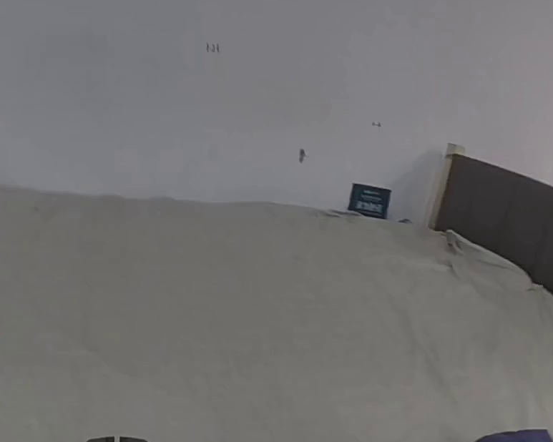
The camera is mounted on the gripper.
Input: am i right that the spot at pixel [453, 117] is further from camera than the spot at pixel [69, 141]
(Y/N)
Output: Y
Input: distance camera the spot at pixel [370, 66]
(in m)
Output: 1.36 m
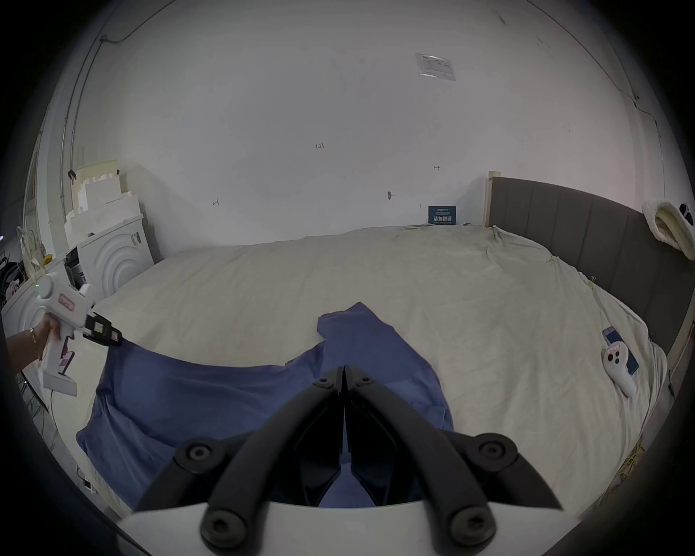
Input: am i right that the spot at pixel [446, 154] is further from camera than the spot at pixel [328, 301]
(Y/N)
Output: Y
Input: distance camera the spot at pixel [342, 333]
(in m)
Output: 0.36 m
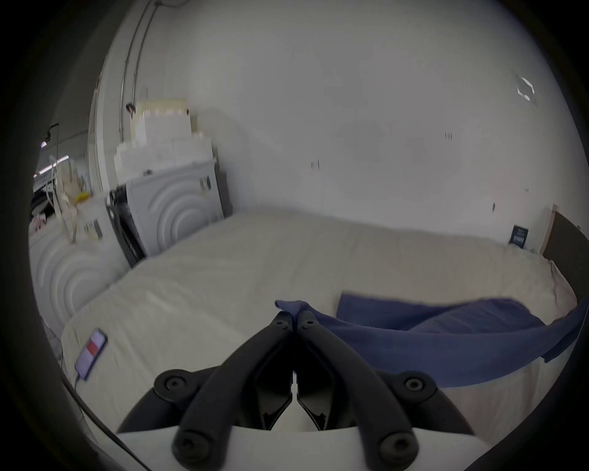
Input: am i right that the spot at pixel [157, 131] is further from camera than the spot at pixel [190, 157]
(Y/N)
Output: N
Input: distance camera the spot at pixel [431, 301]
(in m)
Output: 0.32 m
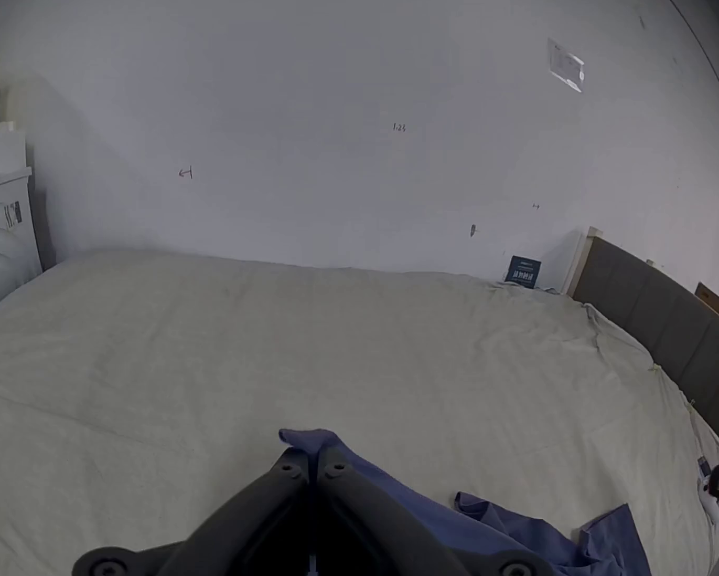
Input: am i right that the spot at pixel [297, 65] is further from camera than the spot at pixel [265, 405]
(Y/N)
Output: Y
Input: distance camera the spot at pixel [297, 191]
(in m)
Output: 0.87 m
